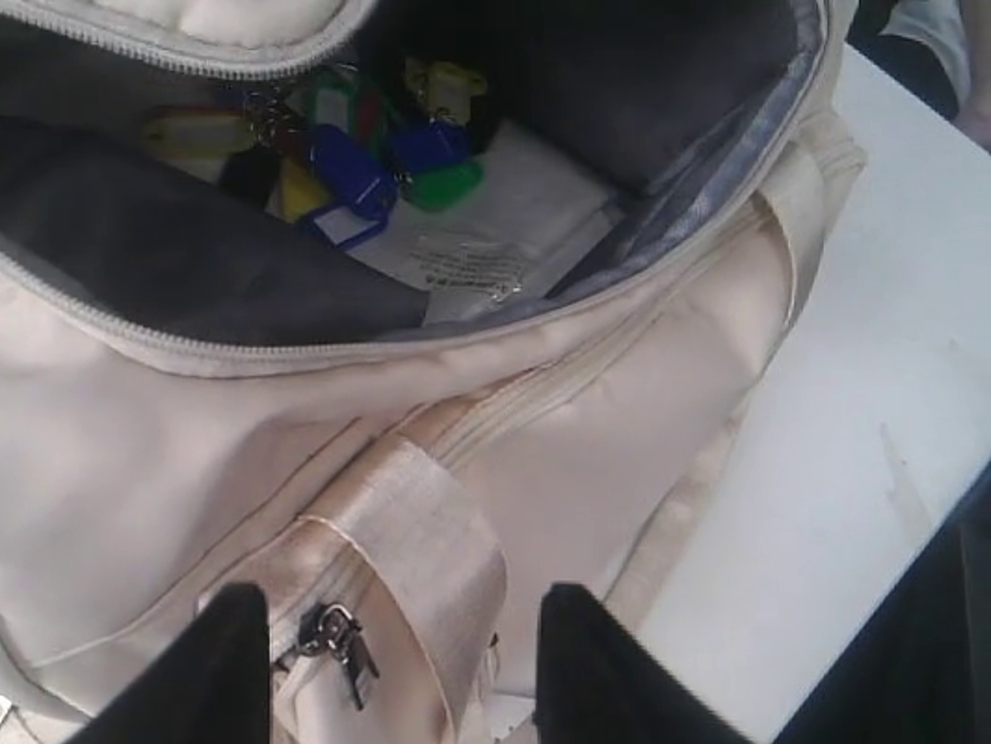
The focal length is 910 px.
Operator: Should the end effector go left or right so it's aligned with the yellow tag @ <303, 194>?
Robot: left
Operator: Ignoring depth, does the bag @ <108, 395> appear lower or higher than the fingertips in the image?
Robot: higher
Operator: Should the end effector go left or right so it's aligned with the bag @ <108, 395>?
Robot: left
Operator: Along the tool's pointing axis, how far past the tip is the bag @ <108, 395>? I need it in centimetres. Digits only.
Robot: 6.4
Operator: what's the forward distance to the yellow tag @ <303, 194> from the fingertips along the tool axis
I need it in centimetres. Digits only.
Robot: 28.0
